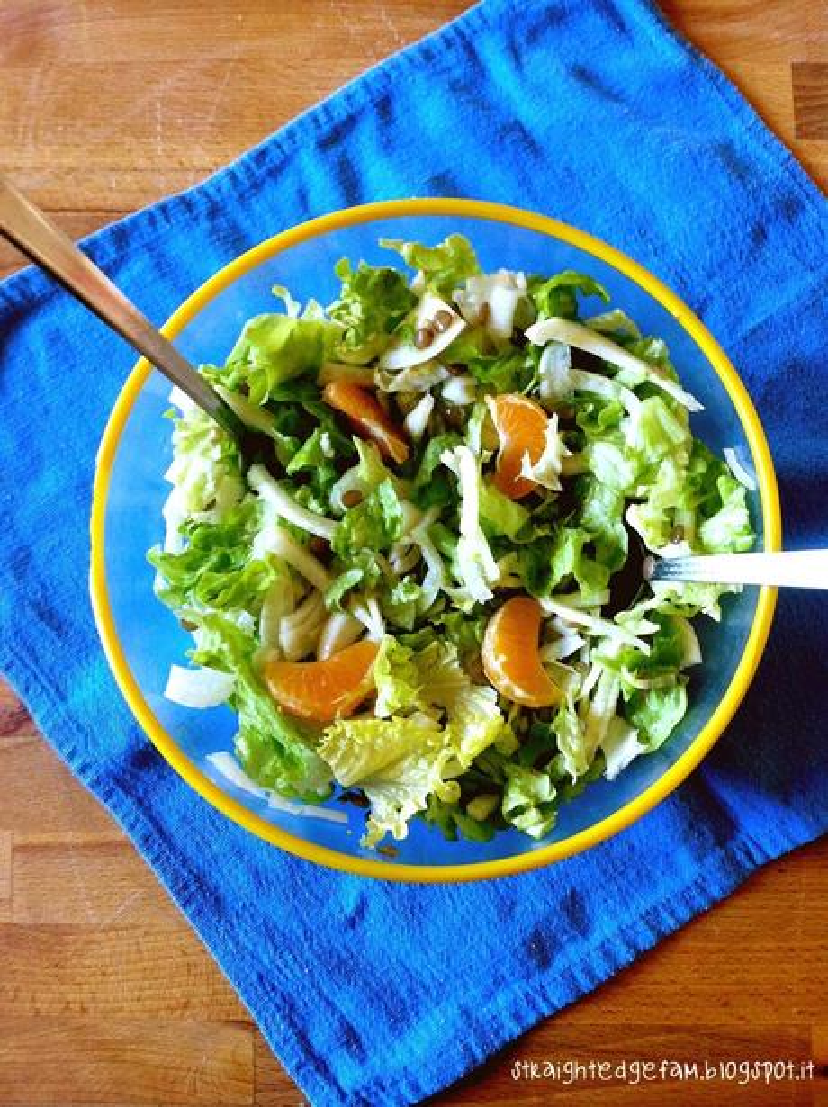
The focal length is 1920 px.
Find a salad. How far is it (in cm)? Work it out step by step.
Position in the image: (445, 542)
Opposite edges: (364, 839), (521, 272)
Span in the image = √((521 − 364)² + (839 − 272)²) = 588 px
Physical span ≈ 20.9 cm
Depth = focal length × physical span ÷ span in the image = 1920 × 20.9 ÷ 588 = 68.2 cm
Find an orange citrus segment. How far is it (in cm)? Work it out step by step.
Position in the image: (324, 683)
Opposite edges: (270, 693), (373, 668)
Span in the image = √((373 − 270)² + (693 − 668)²) = 106 px
Physical span ≈ 3.7 cm
Depth = focal length × physical span ÷ span in the image = 1920 × 3.7 ÷ 106 = 67.0 cm
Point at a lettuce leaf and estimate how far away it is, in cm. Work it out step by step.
Position in the image: (413, 735)
Opposite edges: (364, 843), (458, 659)
Span in the image = √((458 − 364)² + (843 − 659)²) = 207 px
Physical span ≈ 7.2 cm
Depth = focal length × physical span ÷ span in the image = 1920 × 7.2 ÷ 207 = 66.8 cm
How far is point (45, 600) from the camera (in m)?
0.762
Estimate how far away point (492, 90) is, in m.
0.788
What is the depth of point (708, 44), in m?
0.789
